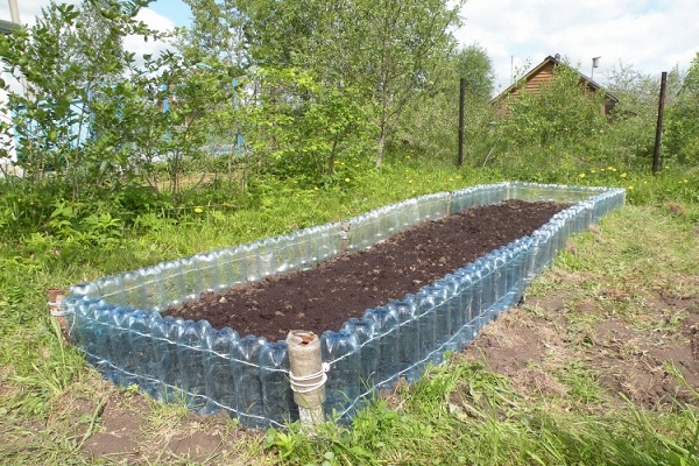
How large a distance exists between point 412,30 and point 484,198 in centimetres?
413

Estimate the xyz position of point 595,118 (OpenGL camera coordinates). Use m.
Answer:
(5.50, 2.56, -10.66)

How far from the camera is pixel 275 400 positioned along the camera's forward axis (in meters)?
2.22

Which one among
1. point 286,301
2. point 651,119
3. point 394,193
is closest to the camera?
point 286,301

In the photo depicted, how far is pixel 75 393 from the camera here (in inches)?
103

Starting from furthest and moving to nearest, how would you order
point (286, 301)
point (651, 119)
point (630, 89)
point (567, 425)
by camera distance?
point (630, 89) → point (651, 119) → point (286, 301) → point (567, 425)

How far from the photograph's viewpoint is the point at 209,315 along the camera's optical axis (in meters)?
3.32

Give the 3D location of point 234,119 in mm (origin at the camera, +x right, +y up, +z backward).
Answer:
(-1440, 1425, -5996)

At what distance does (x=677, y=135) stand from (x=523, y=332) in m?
7.91

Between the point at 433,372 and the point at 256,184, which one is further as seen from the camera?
the point at 256,184

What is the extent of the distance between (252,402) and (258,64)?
421cm

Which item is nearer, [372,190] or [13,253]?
[13,253]

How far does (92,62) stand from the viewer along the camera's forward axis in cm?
420

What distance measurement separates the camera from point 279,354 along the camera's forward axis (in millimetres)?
2166

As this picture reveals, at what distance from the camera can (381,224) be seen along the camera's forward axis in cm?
551

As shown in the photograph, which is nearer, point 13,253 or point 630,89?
point 13,253

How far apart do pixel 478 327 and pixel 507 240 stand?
2.42 m

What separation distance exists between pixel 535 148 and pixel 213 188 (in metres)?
7.50

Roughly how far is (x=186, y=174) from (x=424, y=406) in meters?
4.53

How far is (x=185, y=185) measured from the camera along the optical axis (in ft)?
19.9

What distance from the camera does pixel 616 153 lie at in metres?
9.57

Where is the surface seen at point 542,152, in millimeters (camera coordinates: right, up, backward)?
(4188, 1759, -10383)

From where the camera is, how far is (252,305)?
136 inches
